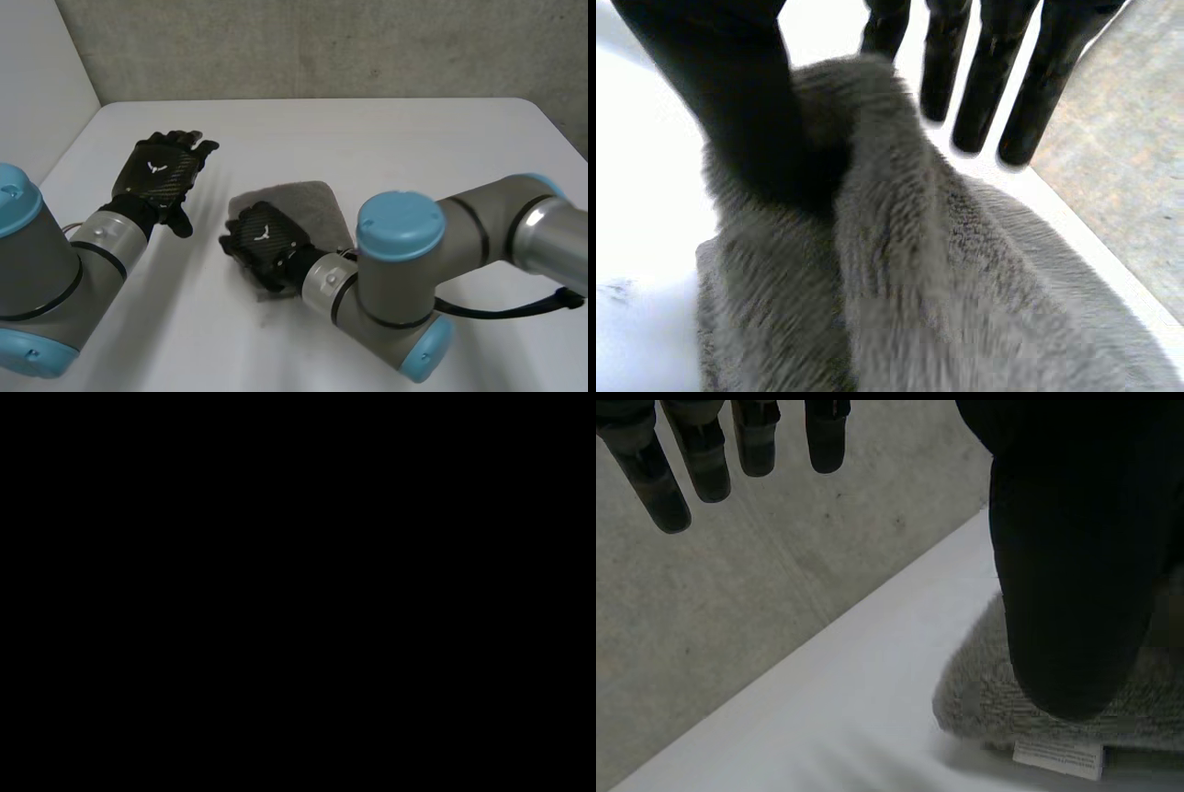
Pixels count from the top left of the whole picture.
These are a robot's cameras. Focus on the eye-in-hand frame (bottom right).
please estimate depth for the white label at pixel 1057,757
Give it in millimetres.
220
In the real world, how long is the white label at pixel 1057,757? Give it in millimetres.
45
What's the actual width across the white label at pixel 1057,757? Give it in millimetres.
14
